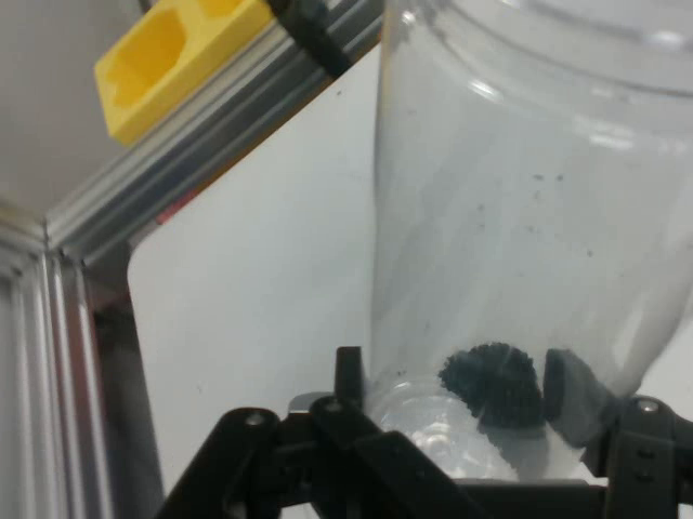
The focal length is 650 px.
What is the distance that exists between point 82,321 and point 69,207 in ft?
0.477

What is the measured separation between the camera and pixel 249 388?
46.3 centimetres

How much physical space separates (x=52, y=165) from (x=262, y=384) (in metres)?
0.711

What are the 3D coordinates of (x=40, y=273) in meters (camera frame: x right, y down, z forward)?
(-0.338, 0.015, 0.730)

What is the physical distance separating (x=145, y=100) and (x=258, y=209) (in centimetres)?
27.3

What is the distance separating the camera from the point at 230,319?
0.504 meters

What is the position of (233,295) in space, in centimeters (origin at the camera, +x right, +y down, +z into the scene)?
(-8.9, 2.9, 51.2)

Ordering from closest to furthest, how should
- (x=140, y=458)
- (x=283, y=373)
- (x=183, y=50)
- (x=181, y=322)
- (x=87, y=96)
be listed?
(x=283, y=373) < (x=181, y=322) < (x=140, y=458) < (x=183, y=50) < (x=87, y=96)

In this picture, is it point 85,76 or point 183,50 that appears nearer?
point 183,50

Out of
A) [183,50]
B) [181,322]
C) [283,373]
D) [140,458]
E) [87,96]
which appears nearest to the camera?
[283,373]

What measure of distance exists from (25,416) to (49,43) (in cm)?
83.9

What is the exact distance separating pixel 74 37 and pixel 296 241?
1039mm

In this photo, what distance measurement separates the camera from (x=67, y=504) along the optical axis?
1.750 ft

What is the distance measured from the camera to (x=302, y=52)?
66.7 cm

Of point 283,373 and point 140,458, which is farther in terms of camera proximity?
point 140,458

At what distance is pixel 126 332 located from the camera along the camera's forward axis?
787mm

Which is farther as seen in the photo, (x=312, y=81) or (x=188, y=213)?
(x=312, y=81)

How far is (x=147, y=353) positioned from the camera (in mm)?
543

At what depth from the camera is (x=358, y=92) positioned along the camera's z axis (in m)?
0.522

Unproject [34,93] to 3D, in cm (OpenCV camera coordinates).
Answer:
(-50.6, -26.9, 106.9)

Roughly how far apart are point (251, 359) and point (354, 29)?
0.377 m

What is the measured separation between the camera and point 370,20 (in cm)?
67.4

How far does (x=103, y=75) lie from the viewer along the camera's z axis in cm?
79.4
